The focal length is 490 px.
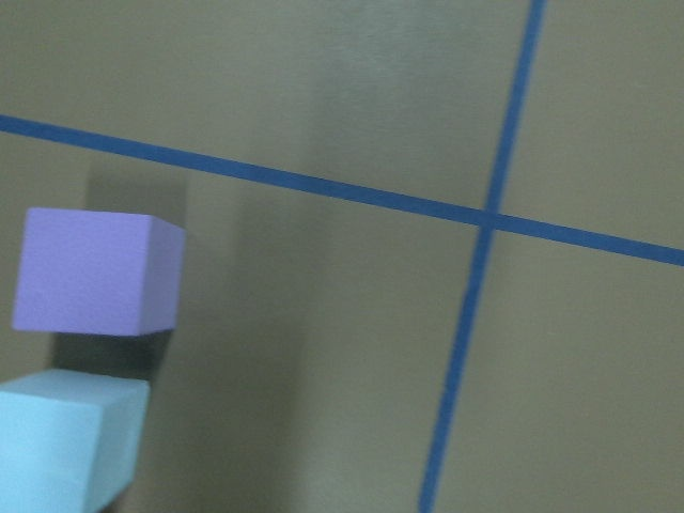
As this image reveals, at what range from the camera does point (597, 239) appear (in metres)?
0.31

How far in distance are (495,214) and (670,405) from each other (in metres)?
0.17

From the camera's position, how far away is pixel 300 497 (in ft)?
0.98

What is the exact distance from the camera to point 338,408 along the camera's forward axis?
0.30 metres

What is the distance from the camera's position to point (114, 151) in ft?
1.00

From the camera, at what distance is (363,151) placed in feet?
1.02

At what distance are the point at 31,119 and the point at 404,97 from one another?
23.3cm

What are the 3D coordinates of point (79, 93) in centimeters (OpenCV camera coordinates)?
(-16.4, -10.0, 30.7)

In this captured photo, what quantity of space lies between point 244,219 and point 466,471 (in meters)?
0.21

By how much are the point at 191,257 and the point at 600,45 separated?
0.969 ft

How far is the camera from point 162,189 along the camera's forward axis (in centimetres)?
30.6

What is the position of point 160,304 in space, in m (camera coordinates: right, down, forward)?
(-0.100, 0.027, 0.272)

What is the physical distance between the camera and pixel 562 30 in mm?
320

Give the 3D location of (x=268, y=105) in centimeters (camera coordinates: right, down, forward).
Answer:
(-4.6, -9.4, 31.1)

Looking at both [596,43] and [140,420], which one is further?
[596,43]

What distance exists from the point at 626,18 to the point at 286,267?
27.5cm

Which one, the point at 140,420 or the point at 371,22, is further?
the point at 371,22

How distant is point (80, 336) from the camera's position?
30.0cm

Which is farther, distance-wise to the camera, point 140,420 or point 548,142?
point 548,142

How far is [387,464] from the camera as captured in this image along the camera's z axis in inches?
11.92

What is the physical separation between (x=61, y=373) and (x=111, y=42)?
0.20m
